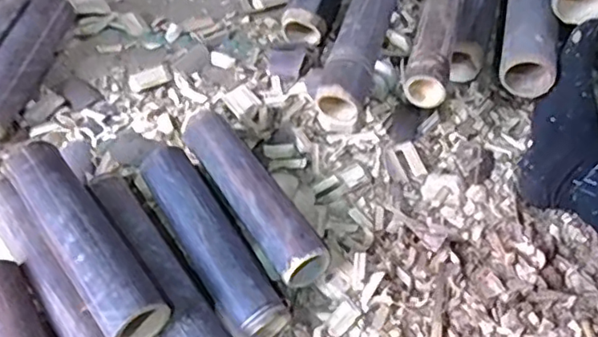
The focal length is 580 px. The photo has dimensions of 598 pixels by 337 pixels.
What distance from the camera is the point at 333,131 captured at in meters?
0.79

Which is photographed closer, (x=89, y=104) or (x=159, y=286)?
(x=159, y=286)

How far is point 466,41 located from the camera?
0.78m

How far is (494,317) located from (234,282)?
288 millimetres

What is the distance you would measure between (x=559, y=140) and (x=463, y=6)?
22.6 centimetres

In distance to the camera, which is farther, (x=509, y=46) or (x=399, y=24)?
(x=399, y=24)

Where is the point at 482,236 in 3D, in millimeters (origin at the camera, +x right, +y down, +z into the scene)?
(223, 82, 697)

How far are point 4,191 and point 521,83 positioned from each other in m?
0.64

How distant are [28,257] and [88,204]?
0.276ft

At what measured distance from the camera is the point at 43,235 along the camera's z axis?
62.9 centimetres

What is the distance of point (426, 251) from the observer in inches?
26.92

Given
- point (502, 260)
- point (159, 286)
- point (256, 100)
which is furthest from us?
point (256, 100)

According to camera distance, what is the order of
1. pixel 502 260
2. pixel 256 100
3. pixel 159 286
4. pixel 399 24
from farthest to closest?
1. pixel 399 24
2. pixel 256 100
3. pixel 502 260
4. pixel 159 286

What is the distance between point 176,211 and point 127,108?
0.23 m

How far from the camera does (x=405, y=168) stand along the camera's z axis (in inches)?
29.91

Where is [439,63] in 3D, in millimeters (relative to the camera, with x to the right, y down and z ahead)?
(171, -127, 705)

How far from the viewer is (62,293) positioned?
60.0 cm

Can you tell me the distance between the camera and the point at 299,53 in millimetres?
856

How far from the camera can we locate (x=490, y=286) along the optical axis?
0.65 metres

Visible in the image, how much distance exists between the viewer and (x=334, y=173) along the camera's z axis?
0.76 meters

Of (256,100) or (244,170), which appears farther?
(256,100)

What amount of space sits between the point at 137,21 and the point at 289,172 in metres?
0.39

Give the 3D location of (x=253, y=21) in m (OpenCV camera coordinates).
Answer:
(-0.073, -0.239, 0.956)
